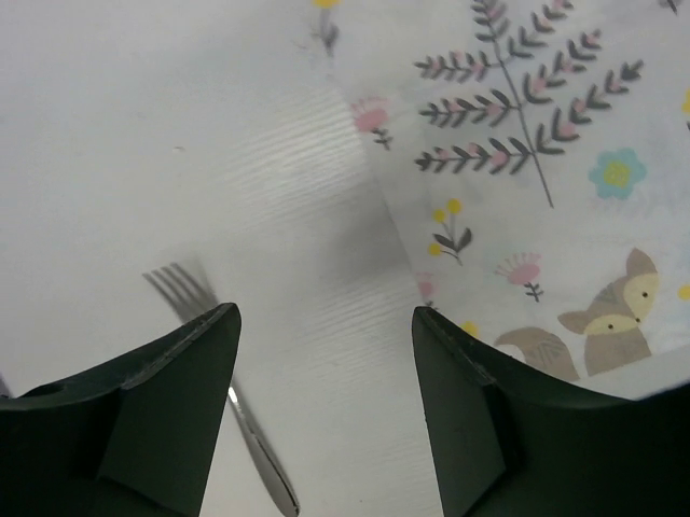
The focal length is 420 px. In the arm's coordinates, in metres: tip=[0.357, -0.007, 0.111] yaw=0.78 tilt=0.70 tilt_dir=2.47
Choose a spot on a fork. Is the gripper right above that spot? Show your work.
Fork: at (183, 292)
Spot straight below the gripper: (346, 264)
Error right in the picture ≈ -0.098 m
Error up in the picture ≈ -0.020 m
Picture right, in the arm's axes = (cos(yaw), sin(yaw)) = (cos(0.78), sin(0.78)) = (0.711, 0.703)
Picture up, in the arm's axes = (-sin(yaw), cos(yaw)) = (-0.703, 0.711)
Move = error right · picture right + error up · picture up = -0.098 · (0.711, 0.703) + (-0.020) · (-0.703, 0.711) = (-0.056, -0.083) m
Target = tip + move = (0.357, -0.007) + (-0.056, -0.083) = (0.301, -0.090) m
Length of the move = √((-0.056)² + (-0.083)²) = 0.100 m
Lined up (within 0.02 m)? 0.100 ≥ 0.02, so no
